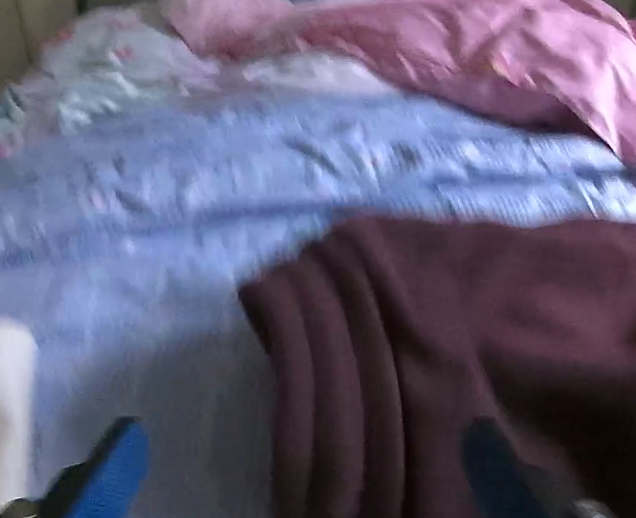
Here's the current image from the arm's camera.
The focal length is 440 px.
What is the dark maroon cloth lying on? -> The dark maroon cloth is lying on the blue bedding.
How far away from the viewer does pixel (400, 301) sit? Use centimetres. Reply in plain English. -> The distance between the camera and pixel (400, 301) comes out to 17.0 cm.
Please tell me the depth of pixel (379, 410) as seen from the camera. Use centimetres. Reply in plain English. -> Measured from the camera, pixel (379, 410) is 14.7 cm away.
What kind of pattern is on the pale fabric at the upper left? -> A faint floral-looking print
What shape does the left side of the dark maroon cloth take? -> It forms several long, rounded folds running side by side.
What's the depth to pixel (231, 216)? Use centimetres. Reply in plain English. -> From the viewpoint of this photo, pixel (231, 216) is 36.6 cm away.
How far back from the lens is the blue striped bedspread at (139, 218)? Use centimetres. Reply in plain English. -> The distance between the camera and the blue striped bedspread at (139, 218) comes out to 36.0 cm.
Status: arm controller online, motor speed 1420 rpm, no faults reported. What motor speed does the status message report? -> 1420 rpm
